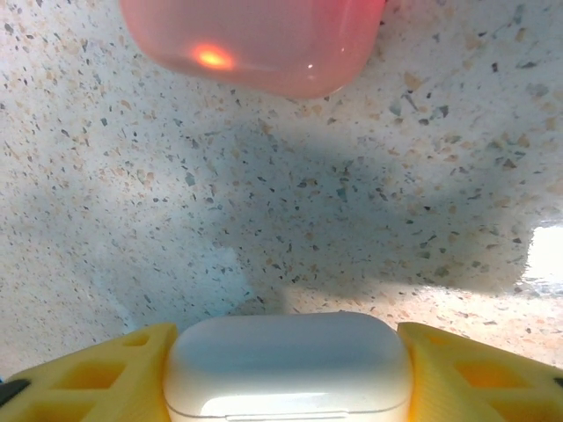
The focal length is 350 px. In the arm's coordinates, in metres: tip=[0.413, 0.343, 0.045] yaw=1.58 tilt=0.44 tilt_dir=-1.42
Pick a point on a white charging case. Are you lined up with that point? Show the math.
White charging case: at (286, 351)
Going straight down, the gripper lands at: (325, 276)
Gap right in the image ≈ 0.006 m, ignoring height (the point only appears left of the landing spot because of the viewpoint)
Gap up in the image ≈ 0.015 m, ignoring height (the point only appears below the landing spot because of the viewpoint)
Image right, in the arm's axes = (cos(yaw), sin(yaw)) = (cos(1.58), sin(1.58)) = (-0.009, 1.000)
Image up, in the arm's axes = (-sin(yaw), cos(yaw)) = (-1.000, -0.009)
Move = gap right · image right + gap up · image up = 0.006 · (-0.009, 1.000) + 0.015 · (-1.000, -0.009) = (-0.015, 0.006) m
Target = tip + move = (0.413, 0.343) + (-0.015, 0.006) = (0.398, 0.349) m
Length of the move = √((-0.015)² + 0.006²) = 0.016 m
Lined up (within 0.02 m)? 0.016 < 0.02, so yes
